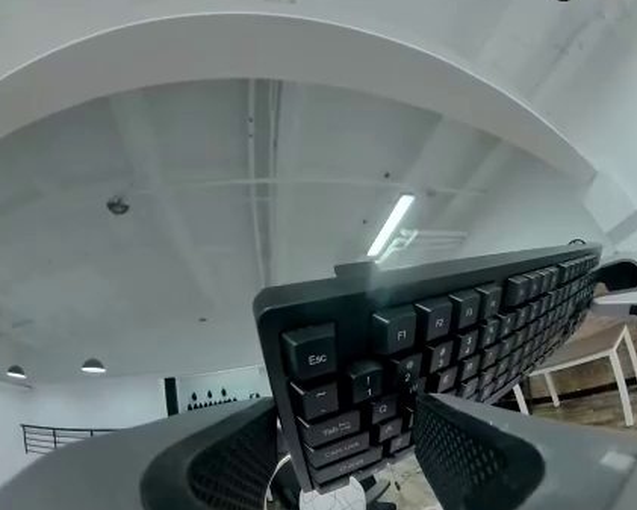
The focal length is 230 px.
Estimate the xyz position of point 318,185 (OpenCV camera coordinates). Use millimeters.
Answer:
(-9, -874, 2879)

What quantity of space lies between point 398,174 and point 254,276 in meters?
3.162

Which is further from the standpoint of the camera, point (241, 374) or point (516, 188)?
point (241, 374)

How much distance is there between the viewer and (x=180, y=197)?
266.7 cm

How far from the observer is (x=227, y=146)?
224.2 centimetres

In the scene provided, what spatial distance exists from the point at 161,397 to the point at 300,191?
6.905 metres

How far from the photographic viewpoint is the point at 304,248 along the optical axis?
4012 mm

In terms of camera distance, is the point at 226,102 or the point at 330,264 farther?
the point at 330,264

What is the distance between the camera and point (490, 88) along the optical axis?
2.636ft

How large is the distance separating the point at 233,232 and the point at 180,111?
182.3 centimetres

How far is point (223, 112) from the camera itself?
1.944m

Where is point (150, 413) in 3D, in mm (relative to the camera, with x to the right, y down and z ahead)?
(-4771, 4141, 4815)

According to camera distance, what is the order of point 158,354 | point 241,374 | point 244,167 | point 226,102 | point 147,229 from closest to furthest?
1. point 226,102
2. point 244,167
3. point 147,229
4. point 158,354
5. point 241,374

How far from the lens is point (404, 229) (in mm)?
3221

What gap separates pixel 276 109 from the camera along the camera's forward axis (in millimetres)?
1963

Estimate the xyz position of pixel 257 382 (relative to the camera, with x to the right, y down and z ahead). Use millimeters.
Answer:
(-2159, 4269, 7131)

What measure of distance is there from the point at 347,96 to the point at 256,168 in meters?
1.182

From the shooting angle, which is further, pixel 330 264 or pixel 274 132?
pixel 330 264

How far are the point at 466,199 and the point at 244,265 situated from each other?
3.967 metres

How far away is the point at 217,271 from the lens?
13.451 ft

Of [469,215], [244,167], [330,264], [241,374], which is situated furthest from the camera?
[241,374]

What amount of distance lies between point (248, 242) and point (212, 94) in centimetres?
222.8

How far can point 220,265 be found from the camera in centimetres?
398.4
